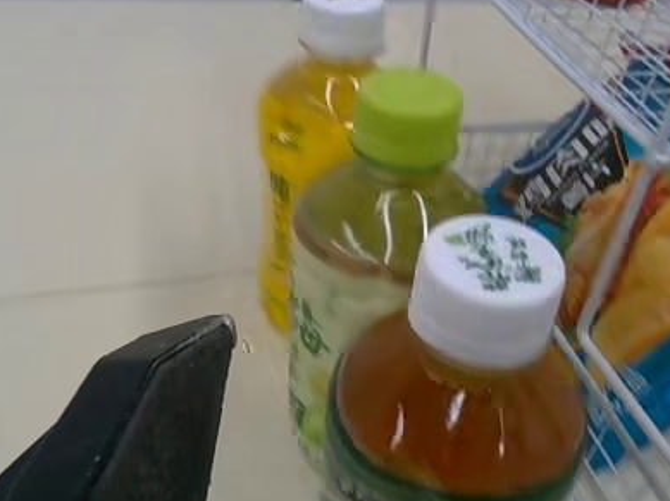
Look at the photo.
- How far should the jaws open to grab the white cap at column 490, row 274 (centimetres)? Return JSON.
- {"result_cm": 2.9}
